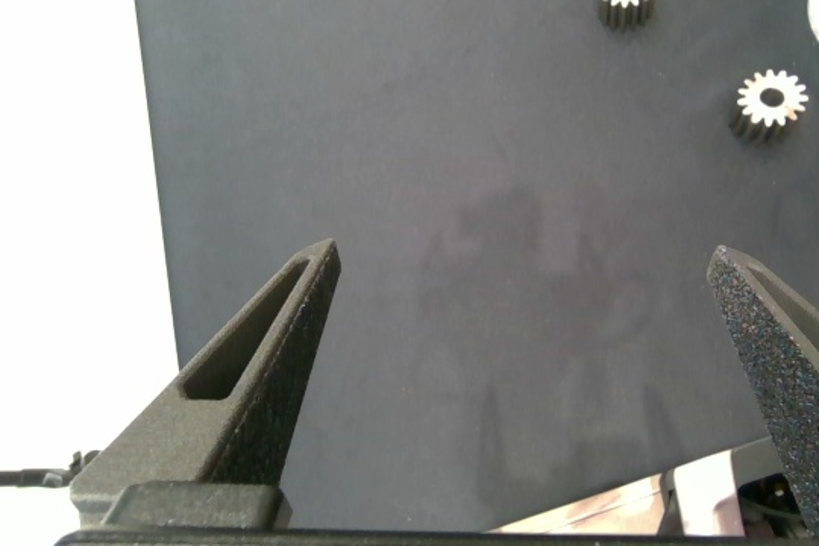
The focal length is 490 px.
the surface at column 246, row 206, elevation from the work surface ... 0 cm.
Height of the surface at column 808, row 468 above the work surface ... 23 cm.
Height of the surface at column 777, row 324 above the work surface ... 23 cm.
